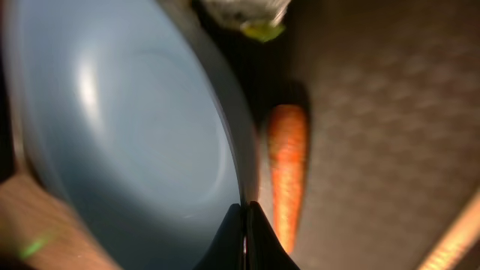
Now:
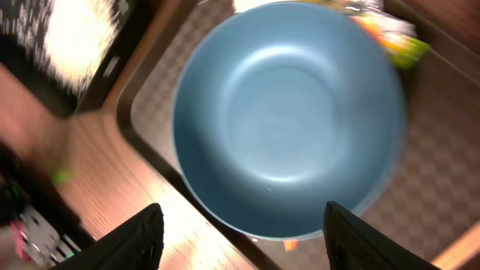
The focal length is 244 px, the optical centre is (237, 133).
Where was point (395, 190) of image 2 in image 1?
[389, 140]
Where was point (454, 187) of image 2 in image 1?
[468, 109]
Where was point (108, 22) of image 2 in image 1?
out of view
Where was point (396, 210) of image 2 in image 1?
[398, 164]
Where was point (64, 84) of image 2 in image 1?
out of view
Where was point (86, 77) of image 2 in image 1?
out of view
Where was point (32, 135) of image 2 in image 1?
out of view
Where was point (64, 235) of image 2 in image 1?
out of view
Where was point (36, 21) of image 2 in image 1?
out of view
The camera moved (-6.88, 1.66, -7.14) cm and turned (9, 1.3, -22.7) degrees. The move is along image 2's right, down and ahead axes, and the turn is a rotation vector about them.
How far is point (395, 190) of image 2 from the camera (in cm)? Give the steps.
In image 1: (389, 140)
Lens distortion: small
Corrected for the turn = (389, 140) rotated by (-9, -1.3, 22.7) degrees = (365, 236)
Shift in y = 236 - 190 = 46 px
Pixels from centre = 236 - 133 = 103 px
Depth = (focal length * move down - pixels from centre * move ahead) / shift = (244 * 1.66 - 103 * (-7.14)) / 46 = (405.04 - (-735.42)) / 46 = 1140.46 / 46 = 24.8 cm
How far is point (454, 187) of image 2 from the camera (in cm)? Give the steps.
In image 1: (468, 109)
Lens distortion: small
Corrected for the turn = (468, 109) rotated by (-9, -1.3, 22.7) degrees = (448, 237)
Shift in y = 237 - 187 = 50 px
Pixels from centre = 237 - 133 = 104 px
Depth = (focal length * move down - pixels from centre * move ahead) / shift = (244 * 1.66 - 104 * (-7.14)) / 50 = (405.04 - (-742.56)) / 50 = 1147.6 / 50 = 23.0 cm
